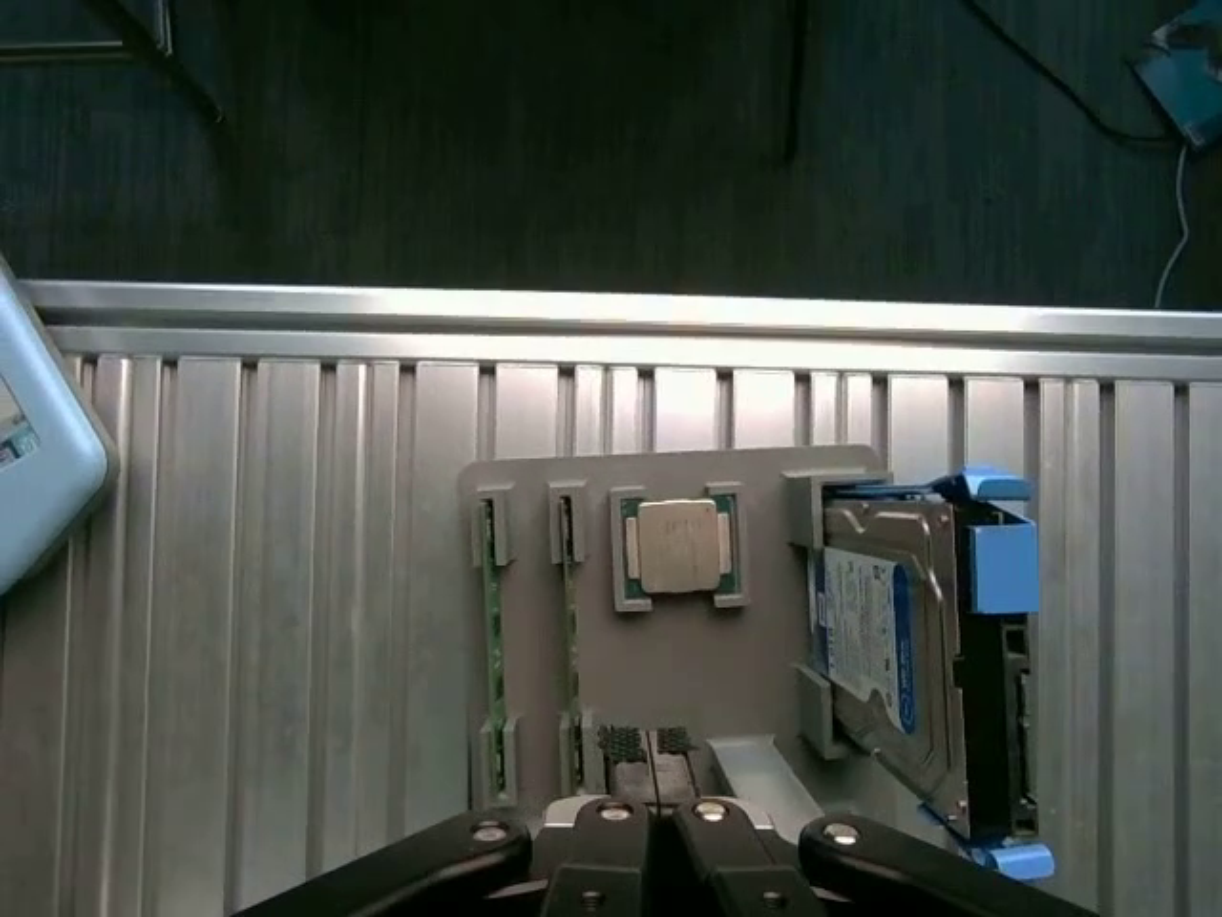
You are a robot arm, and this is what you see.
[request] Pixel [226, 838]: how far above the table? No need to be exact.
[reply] 0.00 meters
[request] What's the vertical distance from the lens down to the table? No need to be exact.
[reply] 0.38 meters
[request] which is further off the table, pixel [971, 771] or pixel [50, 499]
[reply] pixel [971, 771]
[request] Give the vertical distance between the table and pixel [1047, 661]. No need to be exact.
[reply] 0.00 meters
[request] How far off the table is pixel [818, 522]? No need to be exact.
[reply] 0.05 meters
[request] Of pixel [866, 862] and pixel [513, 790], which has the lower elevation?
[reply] pixel [513, 790]
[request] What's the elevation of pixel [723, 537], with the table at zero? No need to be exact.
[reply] 0.02 meters
